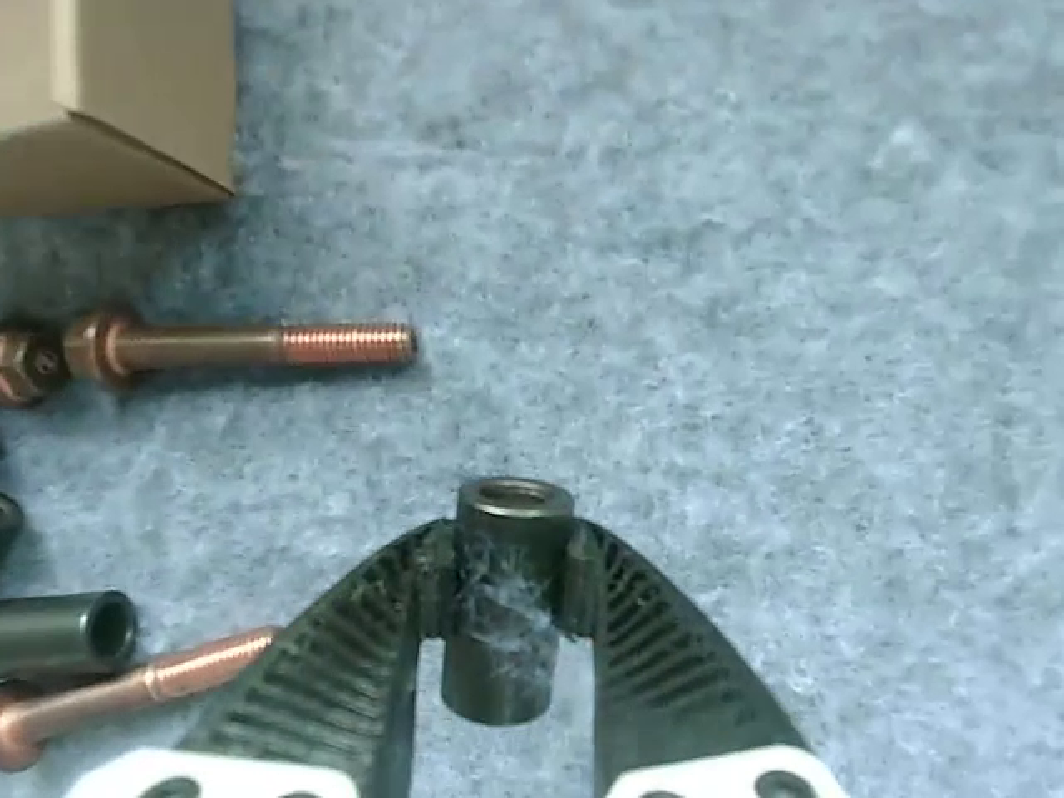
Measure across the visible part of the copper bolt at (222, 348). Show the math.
True size ≈ 7.5 cm
Edges: (64, 348), (416, 348)
Size in pixels = 416 - 64 = 352 px
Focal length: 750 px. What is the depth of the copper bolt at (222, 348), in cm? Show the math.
Distance from the camera = focal length × true size / size in pixels = 750 × 7.5 / 352 = 16.0 cm
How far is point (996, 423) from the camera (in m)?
0.153
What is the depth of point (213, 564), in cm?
17.3
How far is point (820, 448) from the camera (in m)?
0.156
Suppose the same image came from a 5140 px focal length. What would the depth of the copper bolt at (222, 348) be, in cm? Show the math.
Distance from the camera = focal length × true size / size in pixels = 5140 × 7.5 / 352 = 109.5 cm
